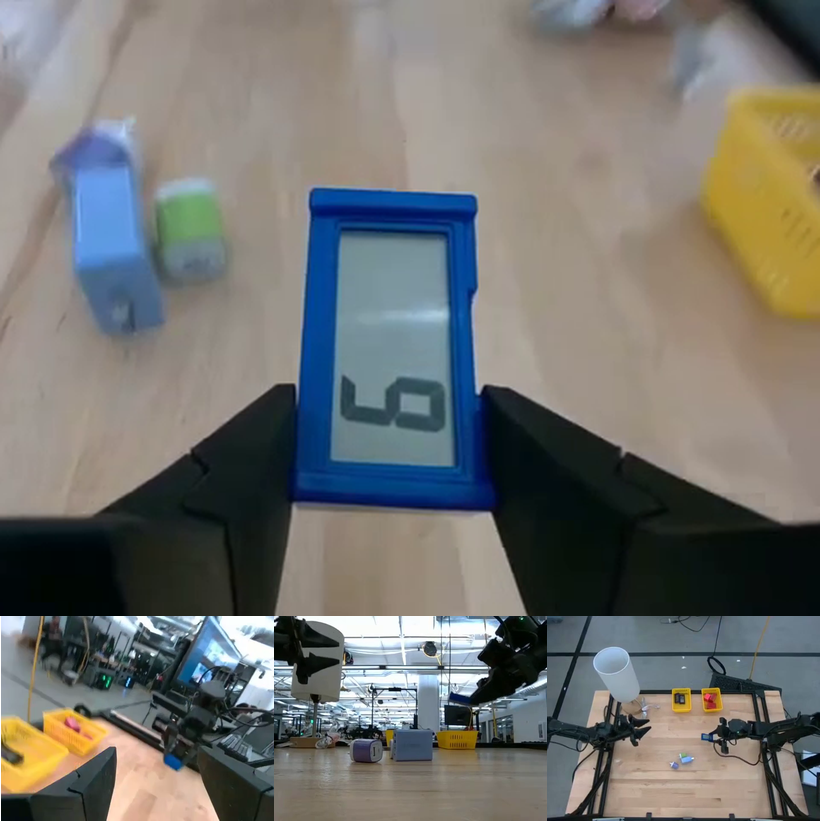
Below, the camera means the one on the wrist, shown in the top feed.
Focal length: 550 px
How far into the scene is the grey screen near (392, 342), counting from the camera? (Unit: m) 0.104 m
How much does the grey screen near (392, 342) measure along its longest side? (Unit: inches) 1.8 in
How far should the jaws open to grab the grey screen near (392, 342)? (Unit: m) 0.021 m
